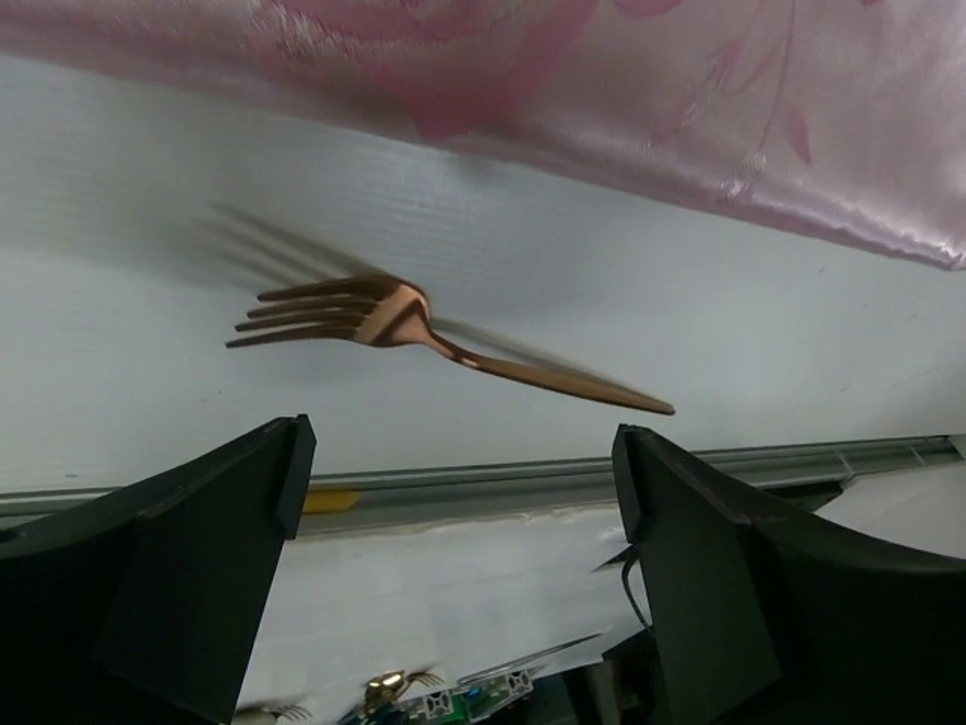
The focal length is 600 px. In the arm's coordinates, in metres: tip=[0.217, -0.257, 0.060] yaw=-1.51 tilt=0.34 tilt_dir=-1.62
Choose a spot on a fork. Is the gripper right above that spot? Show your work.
Fork: at (450, 349)
Spot straight below the gripper: (410, 303)
Gap right in the image ≈ 0.010 m
Gap up in the image ≈ -0.024 m
Image right, in the arm's axes = (cos(yaw), sin(yaw)) = (cos(-1.51), sin(-1.51)) = (0.061, -0.998)
Image up, in the arm's axes = (-sin(yaw), cos(yaw)) = (0.998, 0.061)
Move = gap right × image right + gap up × image up = 0.010 × (0.061, -0.998) + (-0.024) × (0.998, 0.061) = (-0.023, -0.011) m
New position = tip + move = (0.217, -0.257) + (-0.023, -0.011) = (0.194, -0.268) m
Distance to move = √((-0.023)² + (-0.011)²) = 0.025 m
Lined up (within 0.02 m)? 0.025 ≥ 0.02, so no
